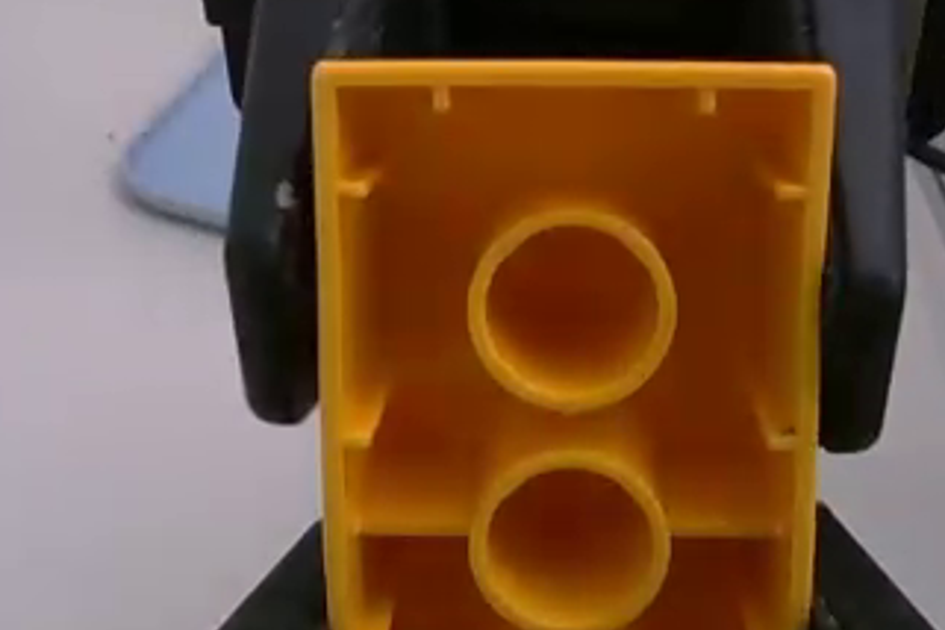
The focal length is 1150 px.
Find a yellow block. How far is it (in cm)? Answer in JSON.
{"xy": [575, 248], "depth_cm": 7.7}
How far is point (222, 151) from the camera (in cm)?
61.3
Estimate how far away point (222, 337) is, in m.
0.495
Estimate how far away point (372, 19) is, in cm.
8.7
